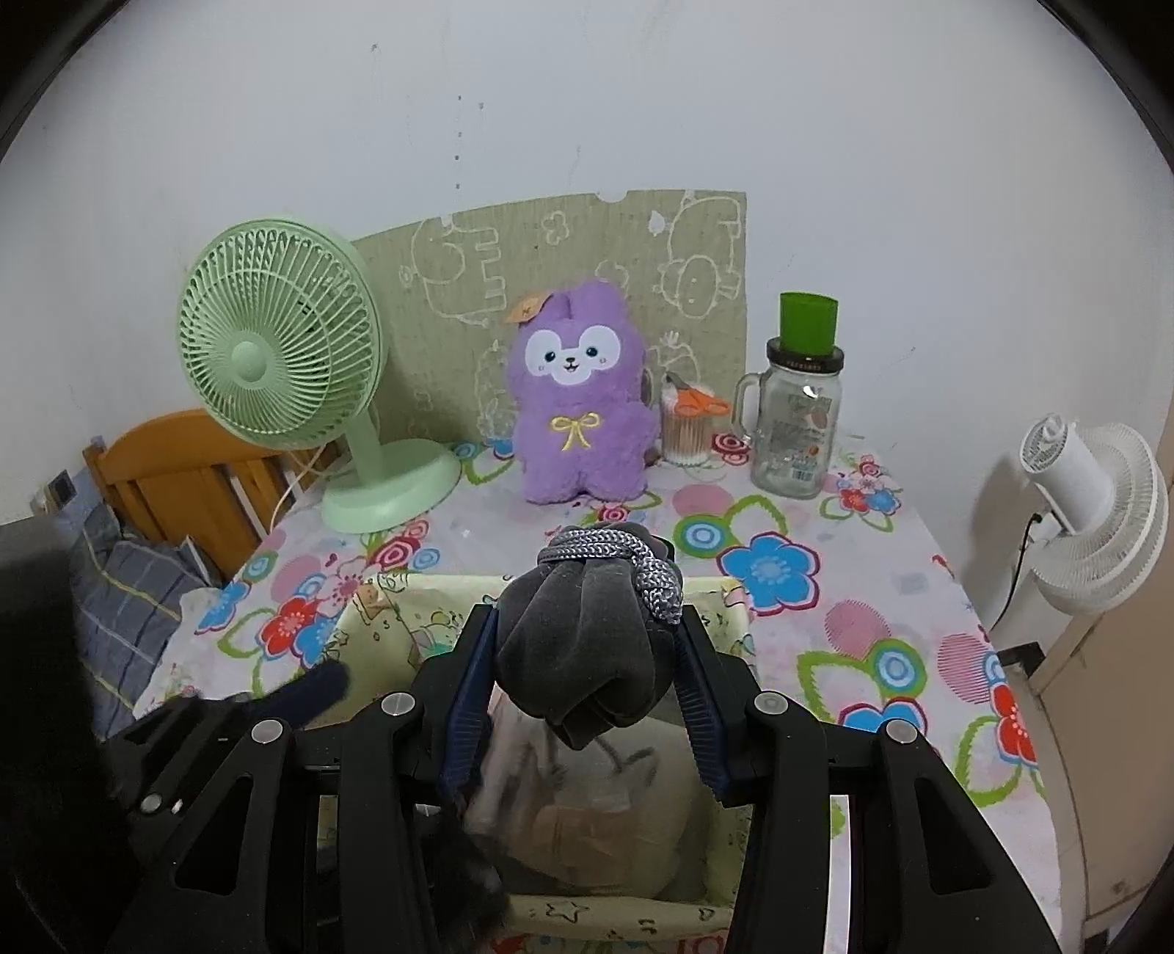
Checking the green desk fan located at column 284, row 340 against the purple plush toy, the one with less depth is the green desk fan.
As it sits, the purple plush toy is seventeen centimetres tall.
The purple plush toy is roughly twelve centimetres across.
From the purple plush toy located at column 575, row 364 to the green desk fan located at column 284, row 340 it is twenty-five centimetres.
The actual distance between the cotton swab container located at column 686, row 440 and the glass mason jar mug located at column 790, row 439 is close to eleven centimetres.
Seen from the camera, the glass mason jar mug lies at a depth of thirty-seven centimetres.
